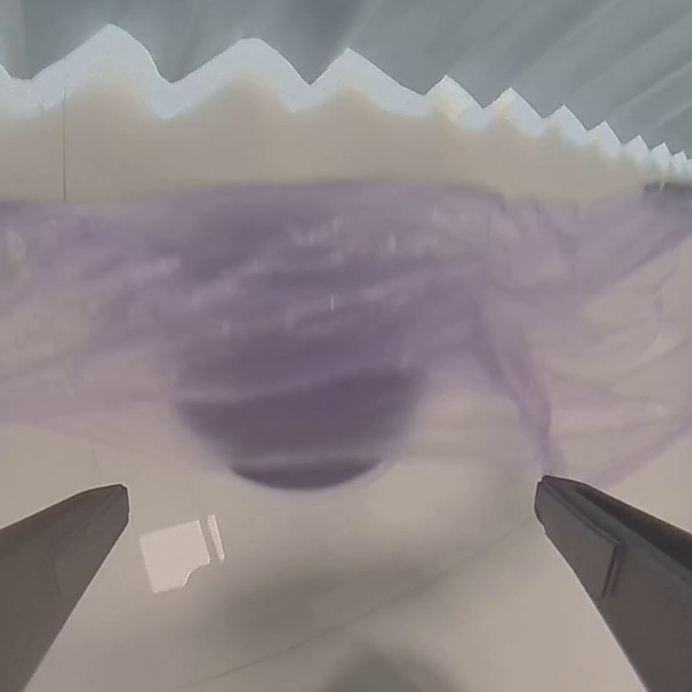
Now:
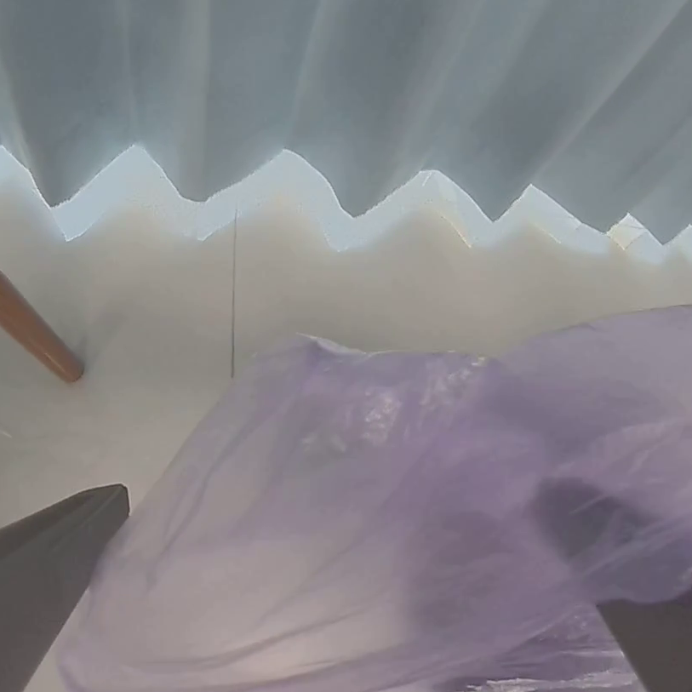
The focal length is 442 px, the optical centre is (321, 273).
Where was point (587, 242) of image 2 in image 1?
[408, 104]
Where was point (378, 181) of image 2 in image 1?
[188, 49]
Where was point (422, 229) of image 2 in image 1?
[244, 94]
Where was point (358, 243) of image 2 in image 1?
[181, 109]
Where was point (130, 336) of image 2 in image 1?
out of view
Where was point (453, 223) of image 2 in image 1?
[274, 88]
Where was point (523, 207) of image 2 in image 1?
[341, 71]
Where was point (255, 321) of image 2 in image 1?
[85, 184]
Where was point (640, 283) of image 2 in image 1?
[459, 145]
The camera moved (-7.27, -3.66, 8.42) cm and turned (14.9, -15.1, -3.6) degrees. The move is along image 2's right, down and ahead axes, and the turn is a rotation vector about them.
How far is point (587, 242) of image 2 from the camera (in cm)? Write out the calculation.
Match in image 1: (408, 104)
Lens distortion: too large to triangulate
Depth ≈ 69.6 cm
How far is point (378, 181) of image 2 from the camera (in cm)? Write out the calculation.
Match in image 1: (188, 49)
Lens distortion: too large to triangulate
Depth ≈ 50.9 cm
